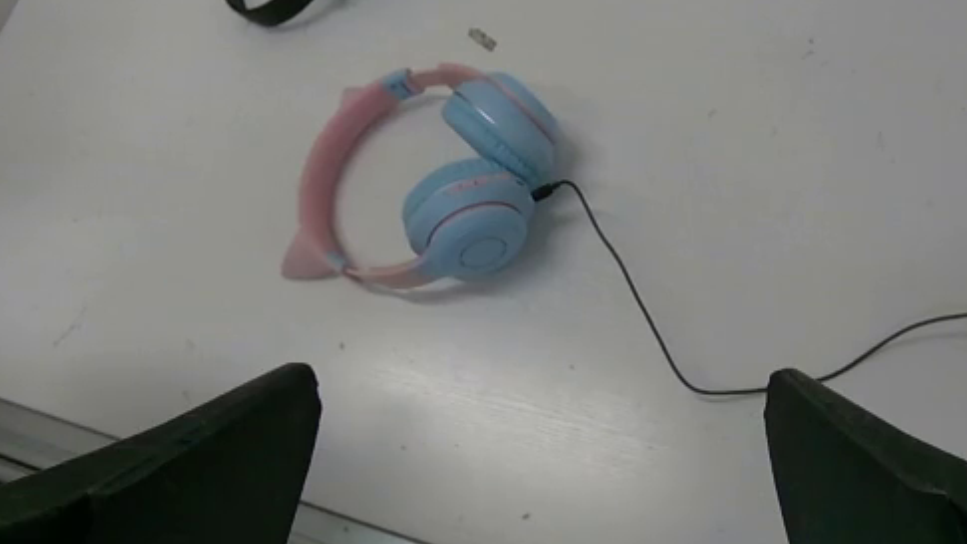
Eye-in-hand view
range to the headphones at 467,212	50.2 centimeters
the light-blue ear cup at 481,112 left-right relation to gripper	Left
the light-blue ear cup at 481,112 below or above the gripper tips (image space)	Above
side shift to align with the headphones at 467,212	Left: 6.0 centimeters
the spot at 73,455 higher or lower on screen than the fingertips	Lower
